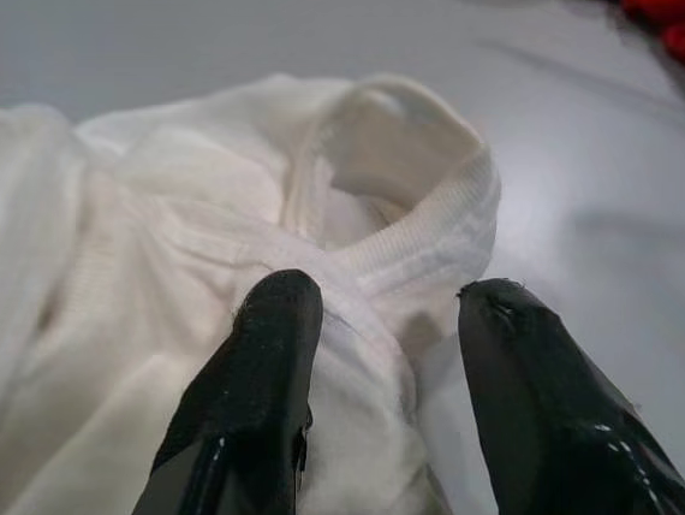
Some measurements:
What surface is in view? A smooth grey tabletop
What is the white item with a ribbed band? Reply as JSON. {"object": "shirt"}
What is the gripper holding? The gripper's fingers are open and it isn't holding anything.
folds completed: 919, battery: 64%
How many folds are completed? 919 folds have been completed.
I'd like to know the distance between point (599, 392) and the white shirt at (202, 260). 0.091 m.
